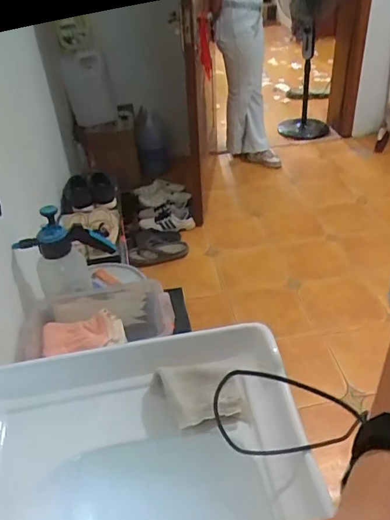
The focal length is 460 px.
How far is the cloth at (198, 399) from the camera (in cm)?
65.0
